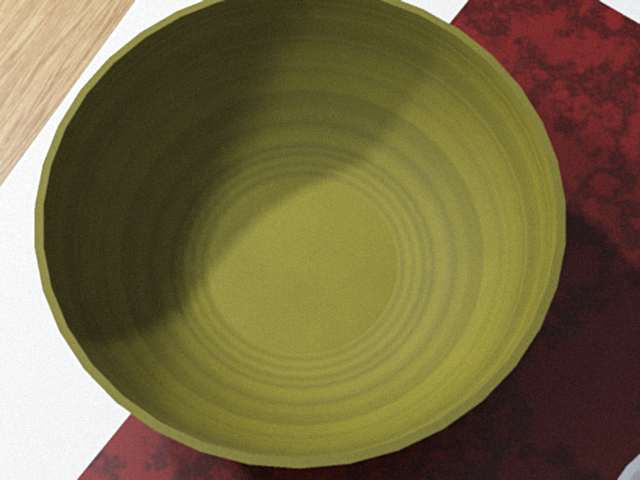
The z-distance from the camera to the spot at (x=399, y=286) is 0.431 m.
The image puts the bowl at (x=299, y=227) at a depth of 0.441 m.
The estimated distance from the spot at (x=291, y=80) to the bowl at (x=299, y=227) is 0.056 m.
